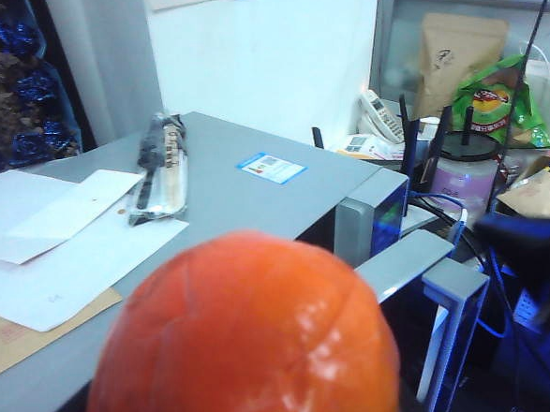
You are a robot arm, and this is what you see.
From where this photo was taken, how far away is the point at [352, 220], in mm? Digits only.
395

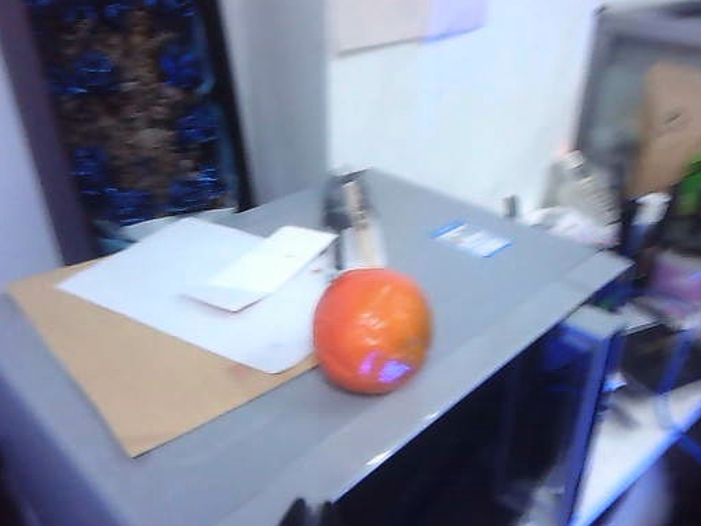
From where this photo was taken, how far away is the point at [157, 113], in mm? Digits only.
730

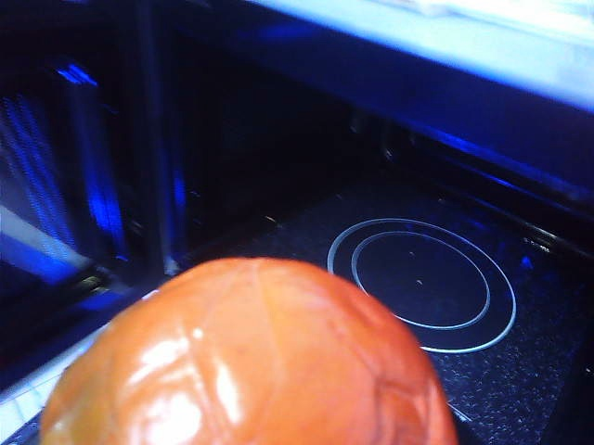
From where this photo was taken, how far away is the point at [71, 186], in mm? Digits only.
272

